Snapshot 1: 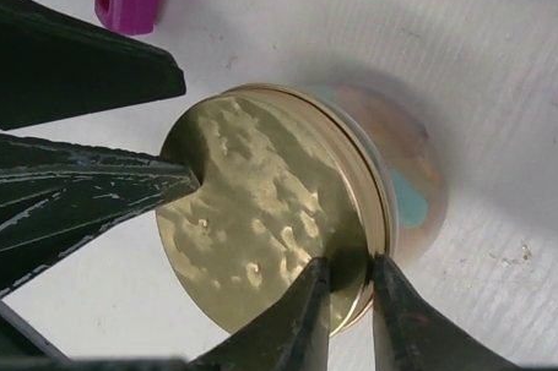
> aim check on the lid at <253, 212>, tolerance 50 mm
yep
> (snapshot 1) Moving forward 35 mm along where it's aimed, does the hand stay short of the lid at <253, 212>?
nope
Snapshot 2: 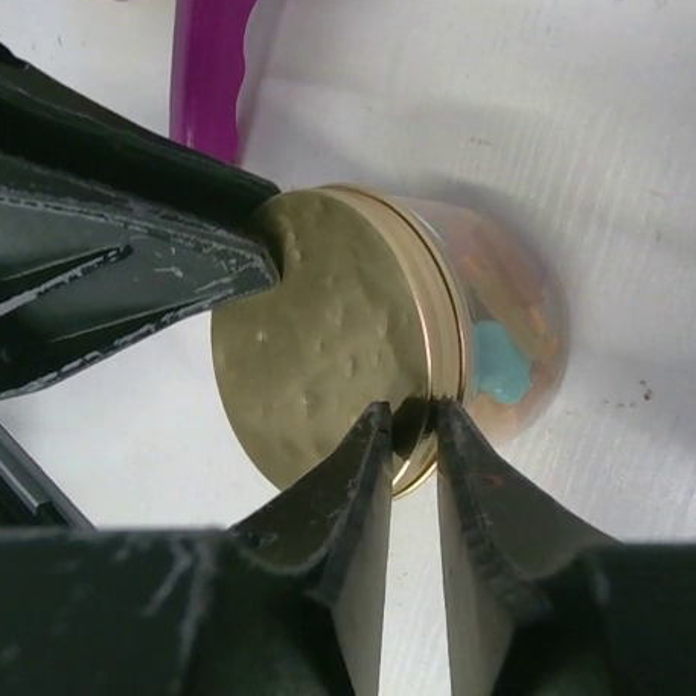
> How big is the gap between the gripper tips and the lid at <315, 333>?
The lid at <315, 333> is located 34 mm from the end effector's fingertips.
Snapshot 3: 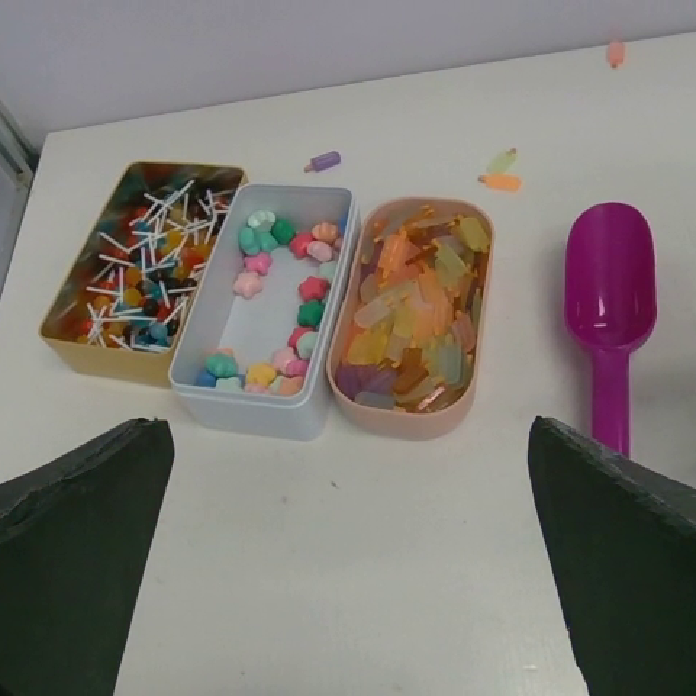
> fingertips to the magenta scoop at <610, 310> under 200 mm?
nope
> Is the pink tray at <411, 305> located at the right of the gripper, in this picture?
yep
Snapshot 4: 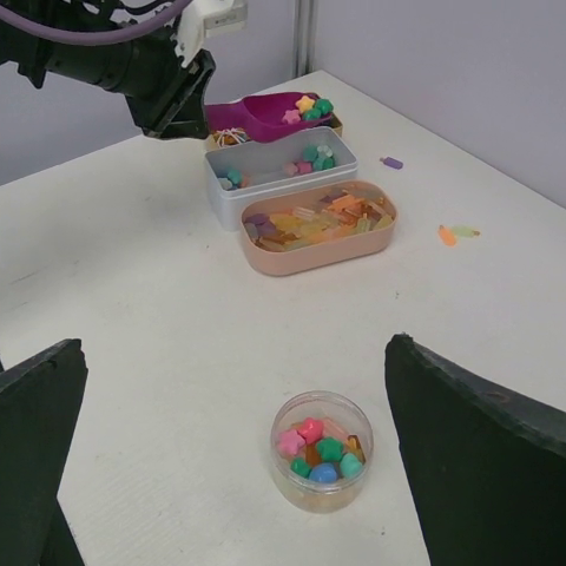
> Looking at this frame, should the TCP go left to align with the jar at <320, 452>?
nope
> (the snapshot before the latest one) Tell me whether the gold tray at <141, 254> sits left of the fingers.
yep
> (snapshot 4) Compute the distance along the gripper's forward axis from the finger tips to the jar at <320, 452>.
For the fingertips to be even with the jar at <320, 452>, the arm must advance 85 mm.
